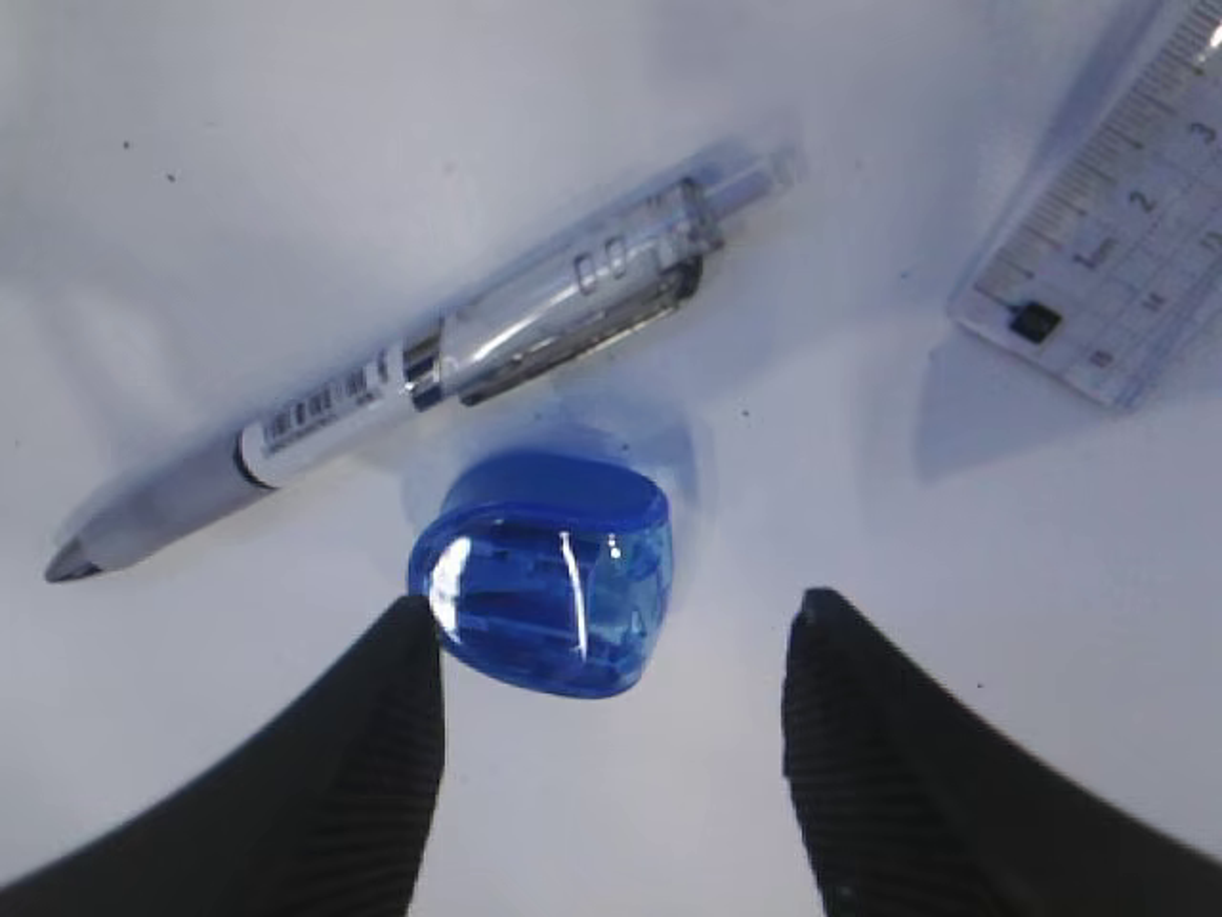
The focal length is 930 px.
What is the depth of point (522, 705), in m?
0.182
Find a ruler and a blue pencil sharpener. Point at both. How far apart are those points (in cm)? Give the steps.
Ruler: pixel (1096, 291), depth ≈ 12.6 cm
Blue pencil sharpener: pixel (541, 568), depth ≈ 14.3 cm
Gap in the image plane ≈ 8.5 cm
Depth gap = 14.3 − 12.6 = 1.7 cm
Straight-line distance = √(gap in the image plane² + depth gap²) = √(8.5² + 1.7²) = 8.7 cm
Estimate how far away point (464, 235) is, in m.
0.139
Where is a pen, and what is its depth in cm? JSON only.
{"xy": [631, 266], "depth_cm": 12.7}
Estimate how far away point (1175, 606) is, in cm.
14.8
